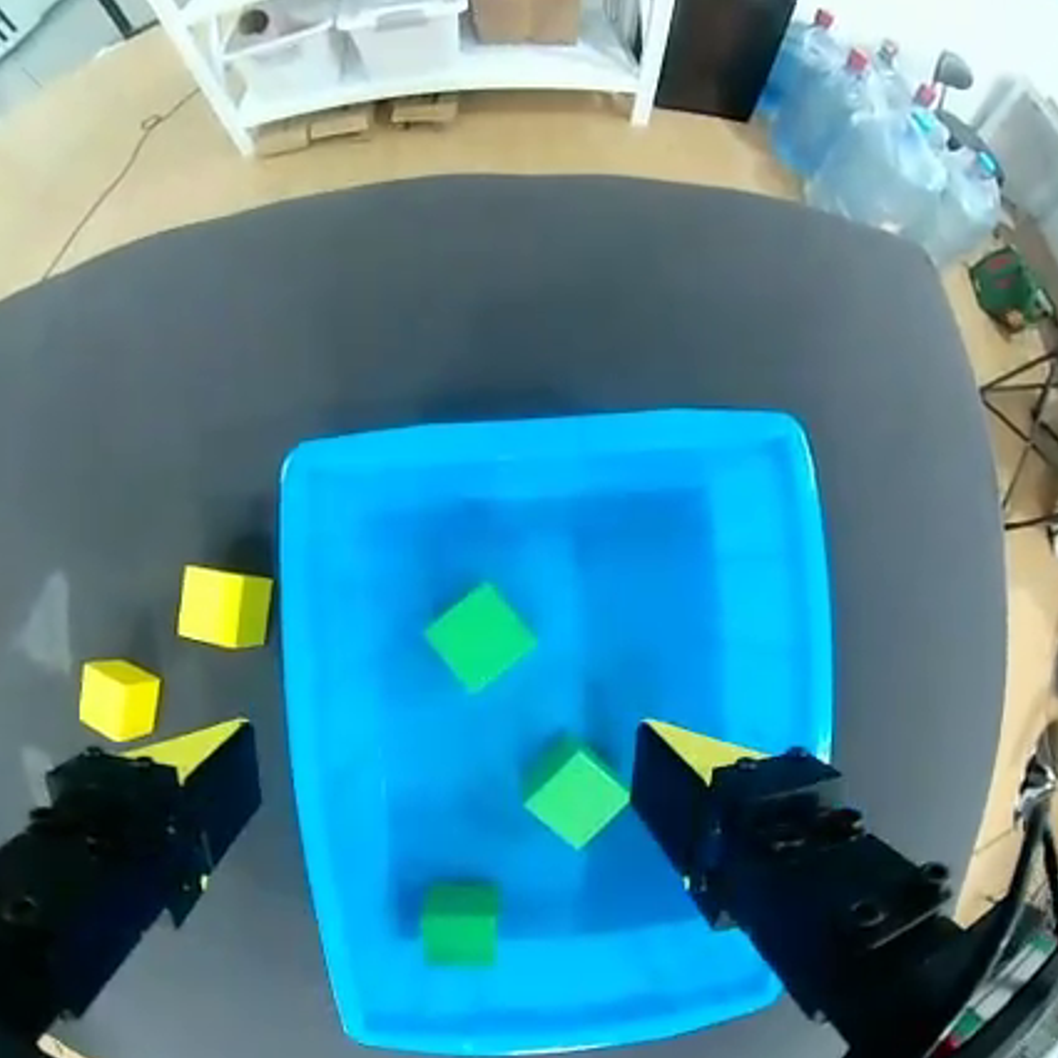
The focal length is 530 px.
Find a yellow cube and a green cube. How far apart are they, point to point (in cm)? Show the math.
Yellow cube: pixel (225, 611), depth ≈ 19.6 cm
Green cube: pixel (479, 636), depth ≈ 17.9 cm
Difference in the image plane ≈ 10.2 cm
Depth difference = 19.6 - 17.9 = 1.7 cm
Total distance = √(difference in the image plane² + depth difference²) = √(10.2² + 1.7²) = 10.3 cm
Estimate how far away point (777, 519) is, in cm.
15.5
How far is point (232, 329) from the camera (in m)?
0.244
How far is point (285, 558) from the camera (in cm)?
15.2
